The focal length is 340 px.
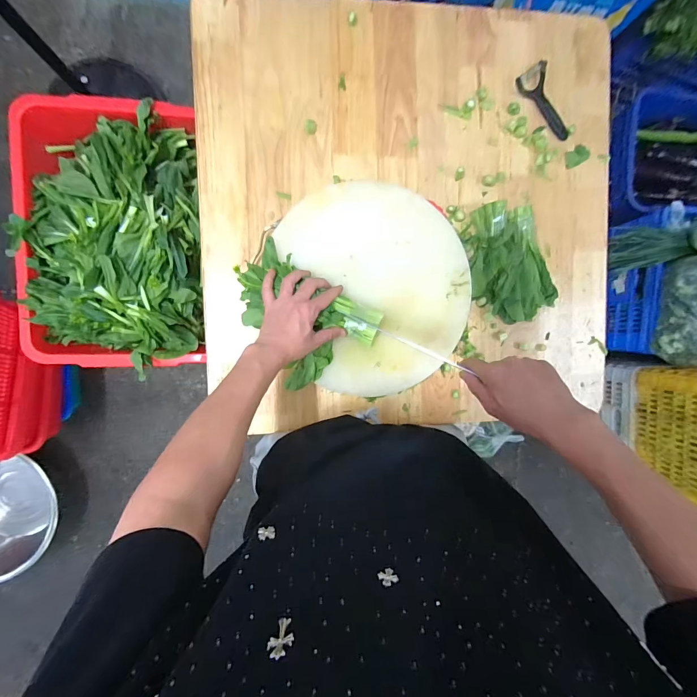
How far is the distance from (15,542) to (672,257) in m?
2.302

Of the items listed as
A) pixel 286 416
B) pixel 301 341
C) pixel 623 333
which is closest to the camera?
pixel 301 341

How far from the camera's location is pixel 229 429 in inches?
14.55

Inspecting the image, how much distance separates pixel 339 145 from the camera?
2.005 ft

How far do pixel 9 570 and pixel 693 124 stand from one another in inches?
112.36

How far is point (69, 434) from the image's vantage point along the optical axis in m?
1.284

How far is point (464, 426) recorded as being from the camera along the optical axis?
1387 millimetres

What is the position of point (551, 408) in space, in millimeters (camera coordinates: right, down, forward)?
(219, 65, 368)

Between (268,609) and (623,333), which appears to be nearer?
(268,609)

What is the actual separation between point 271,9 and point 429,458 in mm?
772

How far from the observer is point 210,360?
0.627m

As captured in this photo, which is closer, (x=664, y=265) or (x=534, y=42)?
(x=534, y=42)

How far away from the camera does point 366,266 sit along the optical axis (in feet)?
1.948

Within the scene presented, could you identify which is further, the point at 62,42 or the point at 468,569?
the point at 62,42

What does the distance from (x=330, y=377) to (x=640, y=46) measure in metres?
1.501

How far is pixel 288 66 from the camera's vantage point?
0.595m

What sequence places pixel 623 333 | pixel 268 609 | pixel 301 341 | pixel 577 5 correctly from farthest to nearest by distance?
pixel 623 333, pixel 577 5, pixel 301 341, pixel 268 609

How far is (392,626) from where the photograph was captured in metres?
0.230

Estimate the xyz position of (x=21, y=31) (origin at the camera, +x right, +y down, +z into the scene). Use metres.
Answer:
(-0.830, -0.802, 0.863)

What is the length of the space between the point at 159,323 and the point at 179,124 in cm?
44.7

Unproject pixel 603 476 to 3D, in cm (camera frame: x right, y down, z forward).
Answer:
(24.3, 12.2, 32.5)

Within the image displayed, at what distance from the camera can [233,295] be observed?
24.33 inches

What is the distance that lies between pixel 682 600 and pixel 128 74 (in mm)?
1851
